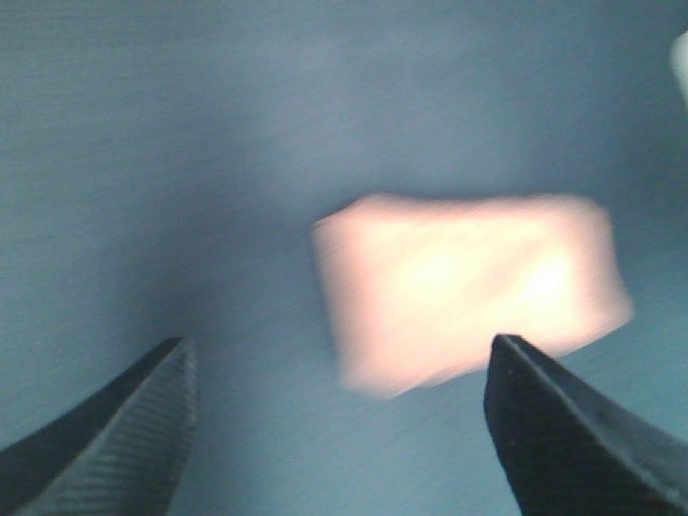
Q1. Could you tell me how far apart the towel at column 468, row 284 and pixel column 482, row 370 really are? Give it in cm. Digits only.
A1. 5.8

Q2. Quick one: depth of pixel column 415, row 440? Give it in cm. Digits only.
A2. 34.2

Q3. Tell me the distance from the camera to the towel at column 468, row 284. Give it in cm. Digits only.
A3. 36.2

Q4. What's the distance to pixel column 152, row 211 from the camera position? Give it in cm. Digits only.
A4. 31.3

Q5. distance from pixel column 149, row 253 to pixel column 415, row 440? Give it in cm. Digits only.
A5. 20.2

